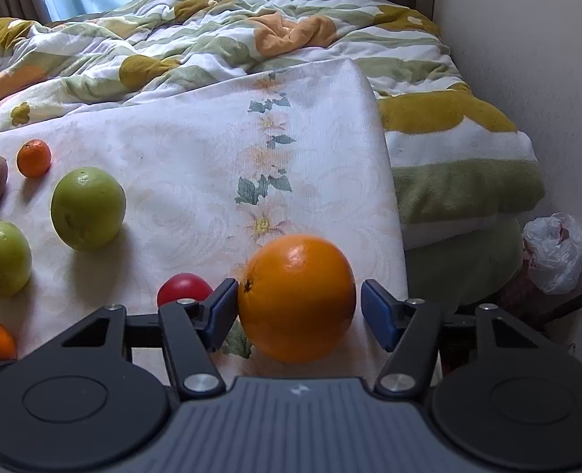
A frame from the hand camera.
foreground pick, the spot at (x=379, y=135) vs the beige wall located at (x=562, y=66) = spot at (x=379, y=135)
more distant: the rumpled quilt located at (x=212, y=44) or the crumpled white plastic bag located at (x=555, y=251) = rumpled quilt
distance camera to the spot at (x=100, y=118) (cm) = 27
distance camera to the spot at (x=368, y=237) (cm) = 19
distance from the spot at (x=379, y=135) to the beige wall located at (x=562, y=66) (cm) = 57
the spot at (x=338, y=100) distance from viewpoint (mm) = 257
